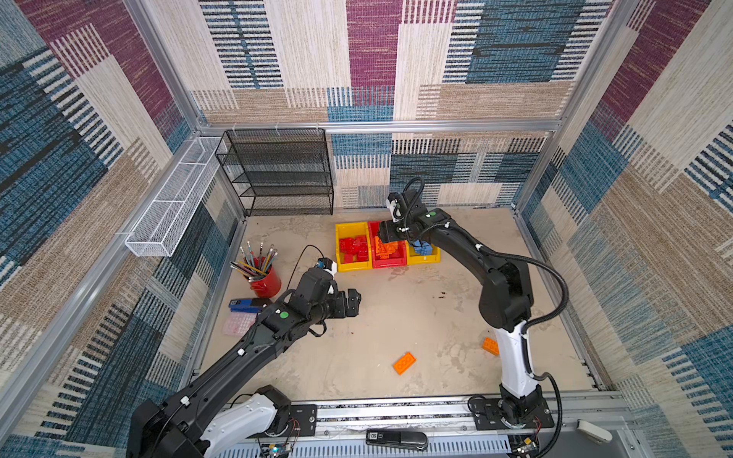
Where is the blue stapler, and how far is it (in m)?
(241, 305), 0.924 m
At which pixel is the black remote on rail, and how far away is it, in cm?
(384, 438), 68.8 cm
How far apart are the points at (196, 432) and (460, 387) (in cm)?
64.8
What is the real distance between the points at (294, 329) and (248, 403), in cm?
21.9
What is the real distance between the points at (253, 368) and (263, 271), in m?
0.499
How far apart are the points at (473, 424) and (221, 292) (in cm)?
89.0
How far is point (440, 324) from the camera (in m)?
0.913
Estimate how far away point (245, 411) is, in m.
0.576
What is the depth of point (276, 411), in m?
0.632
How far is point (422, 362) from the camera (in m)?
0.840
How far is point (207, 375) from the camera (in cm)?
45.2
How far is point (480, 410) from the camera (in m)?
0.755
